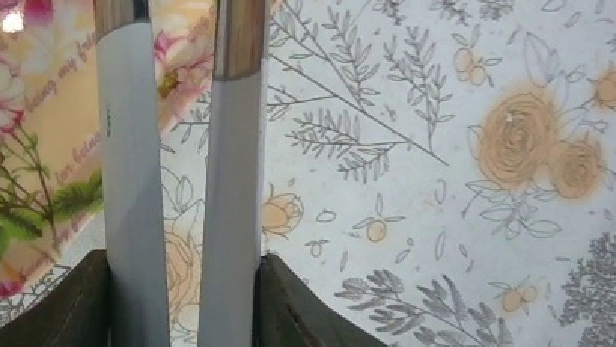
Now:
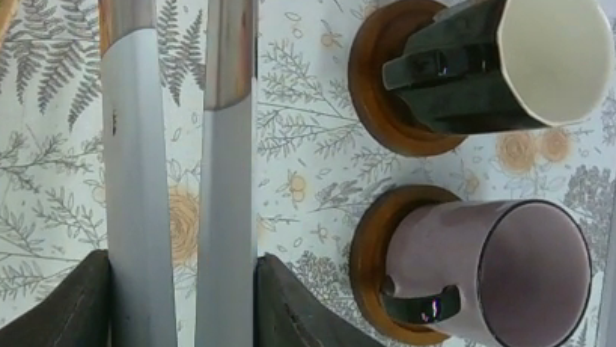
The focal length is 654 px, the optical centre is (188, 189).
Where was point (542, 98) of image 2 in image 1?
out of view
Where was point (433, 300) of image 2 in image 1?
out of view
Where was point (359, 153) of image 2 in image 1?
out of view
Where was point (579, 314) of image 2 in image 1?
out of view
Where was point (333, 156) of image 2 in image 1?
out of view
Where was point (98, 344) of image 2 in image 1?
on the gripper
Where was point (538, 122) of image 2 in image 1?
out of view
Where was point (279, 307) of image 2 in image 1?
on the gripper
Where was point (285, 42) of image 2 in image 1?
out of view
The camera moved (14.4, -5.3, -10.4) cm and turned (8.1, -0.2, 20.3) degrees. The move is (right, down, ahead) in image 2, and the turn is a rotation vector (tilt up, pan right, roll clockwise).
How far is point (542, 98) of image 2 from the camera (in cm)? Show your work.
In image 1: out of view, so can't triangulate
Estimated depth ~ 33.9 cm
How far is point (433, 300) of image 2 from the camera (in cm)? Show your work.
In image 1: out of view, so can't triangulate
Estimated depth ~ 35.5 cm
